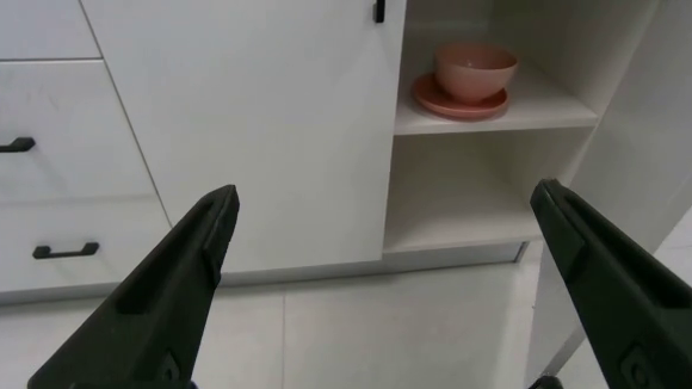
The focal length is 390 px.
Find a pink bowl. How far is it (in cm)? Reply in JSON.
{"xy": [484, 76], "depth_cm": 64.6}
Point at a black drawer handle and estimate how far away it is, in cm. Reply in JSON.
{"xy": [42, 254], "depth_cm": 68.1}
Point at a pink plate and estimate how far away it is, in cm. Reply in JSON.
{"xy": [431, 96], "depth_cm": 69.6}
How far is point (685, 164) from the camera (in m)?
0.556
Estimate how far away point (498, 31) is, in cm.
97.8
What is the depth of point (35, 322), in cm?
80.5
